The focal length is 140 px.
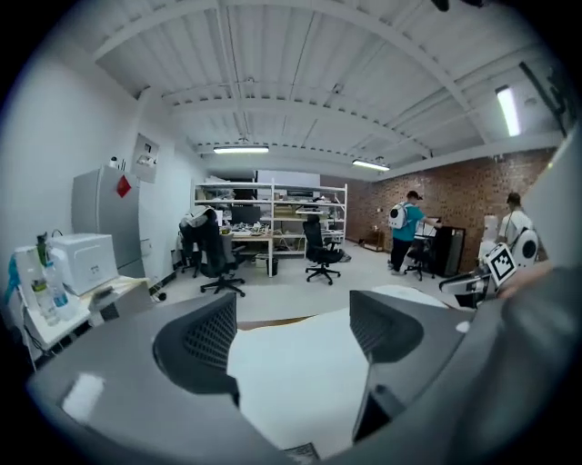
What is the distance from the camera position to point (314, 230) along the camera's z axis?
6.312 ft
